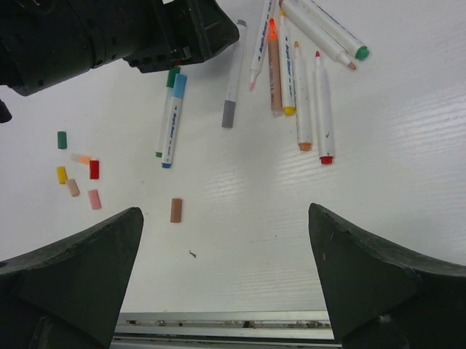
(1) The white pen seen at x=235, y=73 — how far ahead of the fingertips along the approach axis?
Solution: It's 22.5 centimetres.
